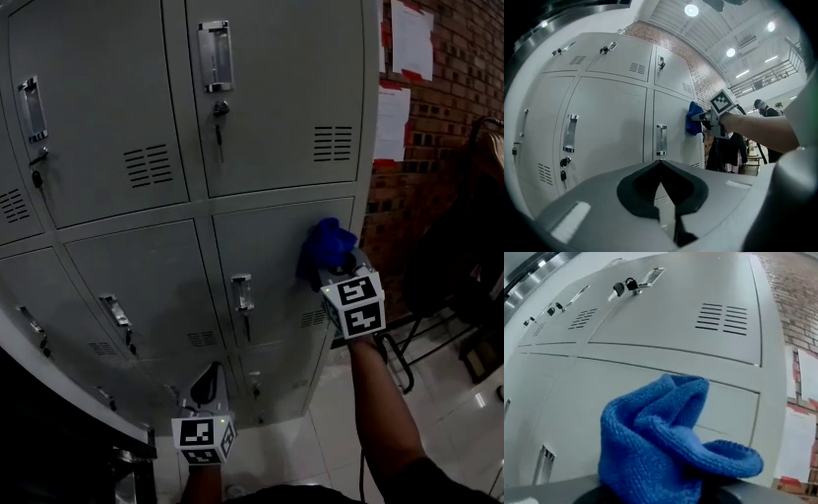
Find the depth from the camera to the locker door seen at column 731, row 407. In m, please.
about 0.109 m
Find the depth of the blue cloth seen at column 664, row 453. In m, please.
about 0.056 m
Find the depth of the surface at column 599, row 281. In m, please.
about 0.395 m
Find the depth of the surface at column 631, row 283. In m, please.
about 0.234 m
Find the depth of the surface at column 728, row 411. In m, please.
about 0.108 m
